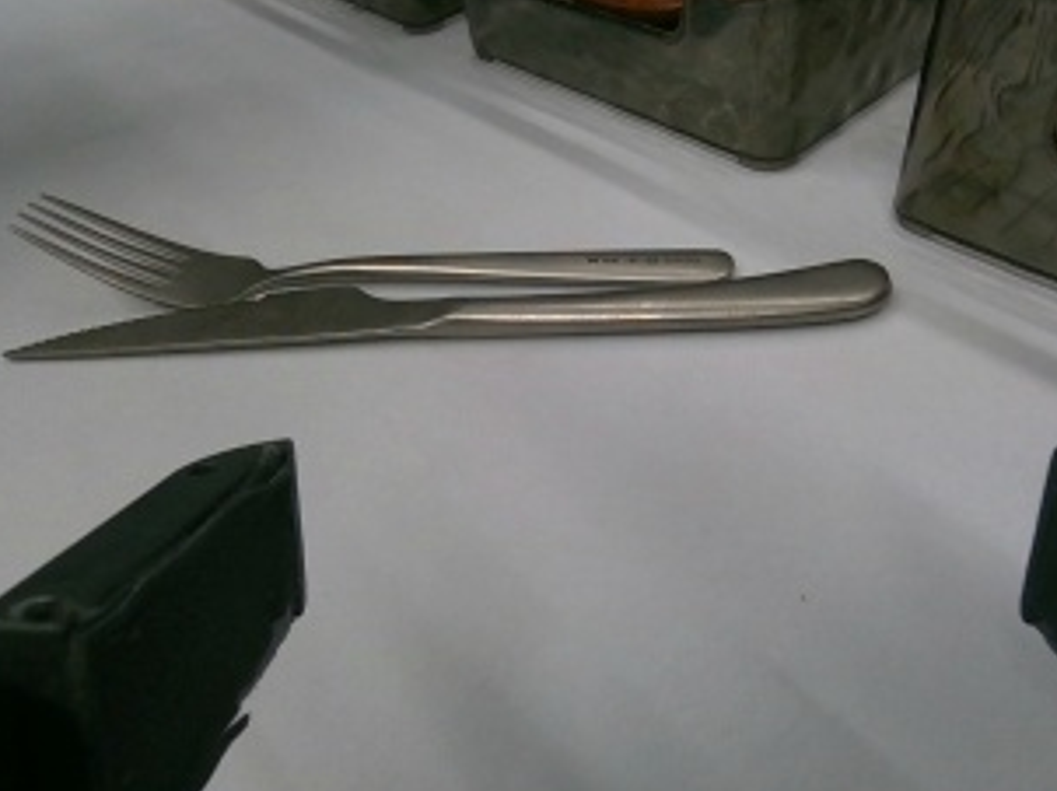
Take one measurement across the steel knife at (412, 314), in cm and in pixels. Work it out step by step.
Actual span ≈ 21.6 cm
Endpoints: (67, 333), (891, 289)
Span in pixels = sqrt((891 - 67)^2 + (333 - 289)^2) = 825 px
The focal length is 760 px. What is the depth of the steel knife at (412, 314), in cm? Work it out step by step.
Distance from the camera = focal length * actual span / span in pixels = 760 * 21.6 / 825 = 19.9 cm
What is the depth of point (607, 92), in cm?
25.6
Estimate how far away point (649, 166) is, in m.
0.234
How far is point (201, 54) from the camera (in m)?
0.334
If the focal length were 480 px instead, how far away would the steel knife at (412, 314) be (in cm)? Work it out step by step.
Distance from the camera = focal length * actual span / span in pixels = 480 * 21.6 / 825 = 12.6 cm
